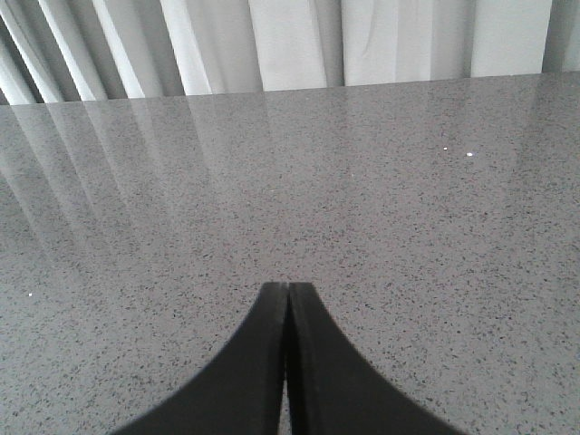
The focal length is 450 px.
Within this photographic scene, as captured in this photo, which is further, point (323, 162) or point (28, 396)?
point (323, 162)

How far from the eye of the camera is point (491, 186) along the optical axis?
45.3cm

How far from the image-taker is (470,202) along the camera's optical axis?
0.44 meters

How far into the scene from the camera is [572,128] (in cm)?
51.9

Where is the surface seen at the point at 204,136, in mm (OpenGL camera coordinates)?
(-116, 99, -625)

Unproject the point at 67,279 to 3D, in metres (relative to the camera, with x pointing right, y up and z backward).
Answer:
(-0.209, -0.069, -0.427)

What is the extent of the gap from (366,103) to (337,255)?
1.018 feet

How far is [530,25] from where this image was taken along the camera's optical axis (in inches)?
23.89

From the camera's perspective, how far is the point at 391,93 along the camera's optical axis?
2.138 feet

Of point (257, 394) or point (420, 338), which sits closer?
point (257, 394)

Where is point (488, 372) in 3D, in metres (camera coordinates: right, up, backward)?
(0.133, -0.110, -0.298)

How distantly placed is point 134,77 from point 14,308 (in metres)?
0.46

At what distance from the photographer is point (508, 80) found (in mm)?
636

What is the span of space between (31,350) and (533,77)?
0.68 meters

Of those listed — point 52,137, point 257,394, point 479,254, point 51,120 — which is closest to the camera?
point 257,394

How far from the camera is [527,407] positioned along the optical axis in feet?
0.91

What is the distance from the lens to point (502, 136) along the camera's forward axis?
52.4 cm

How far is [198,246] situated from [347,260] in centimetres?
14.7

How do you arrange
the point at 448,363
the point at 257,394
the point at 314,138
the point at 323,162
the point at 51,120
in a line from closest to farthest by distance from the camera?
the point at 257,394 < the point at 448,363 < the point at 323,162 < the point at 314,138 < the point at 51,120

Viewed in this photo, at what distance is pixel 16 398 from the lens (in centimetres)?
33.2

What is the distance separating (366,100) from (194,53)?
0.28m

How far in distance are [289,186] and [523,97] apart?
0.34m
